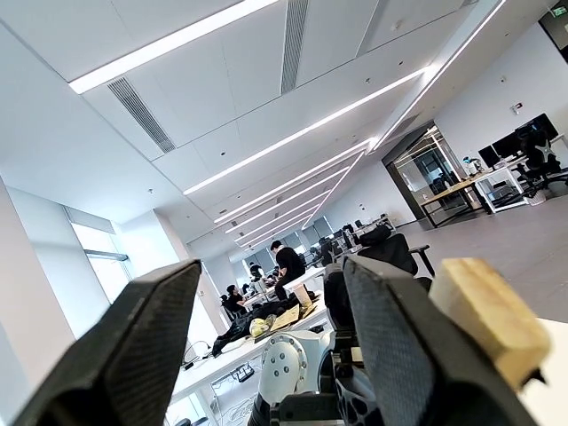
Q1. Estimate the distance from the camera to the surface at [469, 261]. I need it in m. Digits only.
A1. 0.08

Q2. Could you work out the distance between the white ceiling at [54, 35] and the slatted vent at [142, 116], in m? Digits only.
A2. 0.76

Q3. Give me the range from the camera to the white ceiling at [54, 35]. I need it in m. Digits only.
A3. 1.31

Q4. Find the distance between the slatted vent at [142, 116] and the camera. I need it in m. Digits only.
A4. 2.06

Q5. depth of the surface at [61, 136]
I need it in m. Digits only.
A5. 1.87

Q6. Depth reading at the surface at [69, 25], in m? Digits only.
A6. 1.30

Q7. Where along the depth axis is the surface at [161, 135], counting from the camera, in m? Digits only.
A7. 2.33

